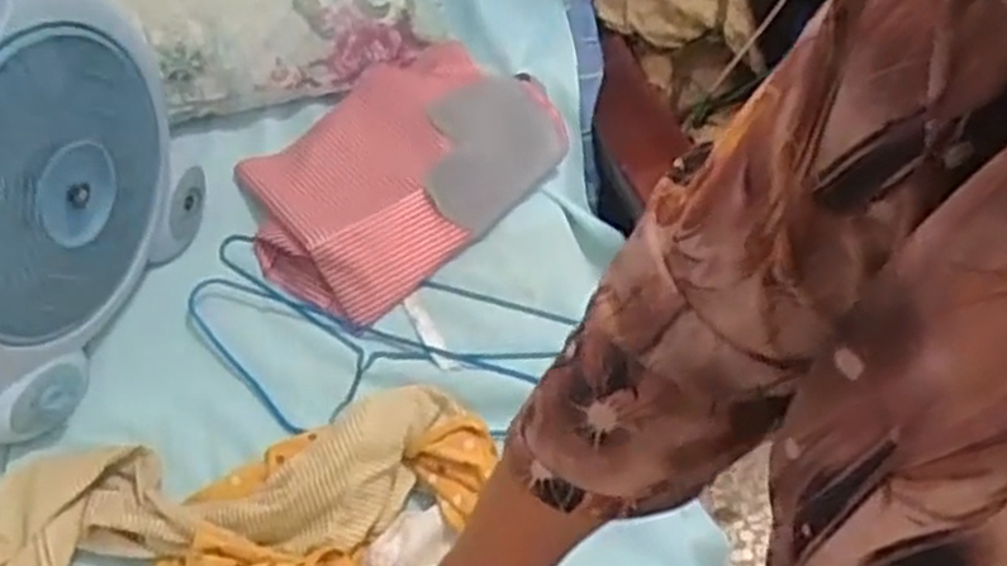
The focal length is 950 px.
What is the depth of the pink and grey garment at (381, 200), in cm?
101.9
